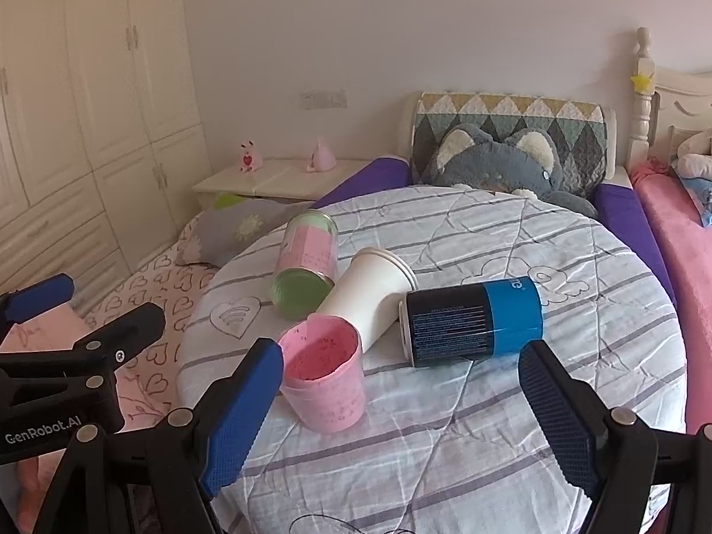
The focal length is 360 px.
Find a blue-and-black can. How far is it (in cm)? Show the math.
Location: (478, 320)
Endpoints: (466, 284), (476, 358)
Span in the image = √((476 − 466)² + (358 − 284)²) = 75 px
True span ≈ 6.0 cm
Depth = focal length × true span / span in the image = 360 × 6.0 / 75 = 28.8 cm
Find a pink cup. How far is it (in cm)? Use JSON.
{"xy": [316, 400], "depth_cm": 21.8}
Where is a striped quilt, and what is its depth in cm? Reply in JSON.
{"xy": [446, 497], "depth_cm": 19.0}
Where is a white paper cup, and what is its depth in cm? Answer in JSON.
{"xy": [368, 294], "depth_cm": 30.2}
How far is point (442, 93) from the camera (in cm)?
124.0
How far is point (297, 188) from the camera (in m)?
1.382
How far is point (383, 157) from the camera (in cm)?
125.0
